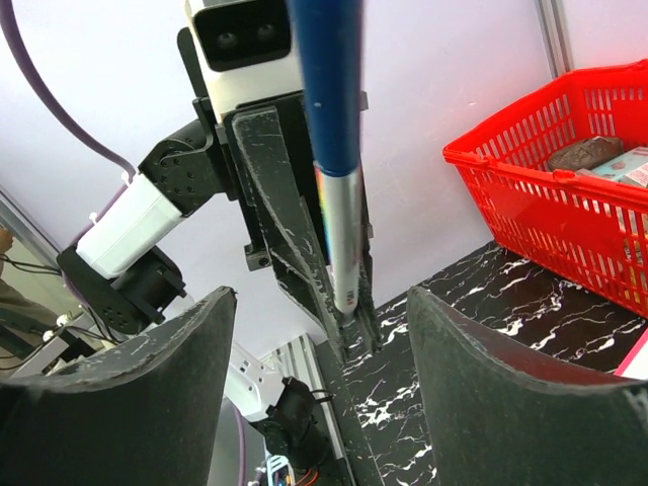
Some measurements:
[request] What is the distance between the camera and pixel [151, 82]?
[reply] 64.4cm
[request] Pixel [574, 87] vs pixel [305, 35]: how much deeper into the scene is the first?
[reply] 69.2cm
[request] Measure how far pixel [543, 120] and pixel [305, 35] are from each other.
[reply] 85.5cm
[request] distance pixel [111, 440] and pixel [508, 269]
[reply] 78.6cm
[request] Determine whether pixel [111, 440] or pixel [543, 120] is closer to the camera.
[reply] pixel [111, 440]
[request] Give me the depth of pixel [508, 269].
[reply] 75.2cm
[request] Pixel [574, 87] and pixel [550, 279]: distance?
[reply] 38.1cm
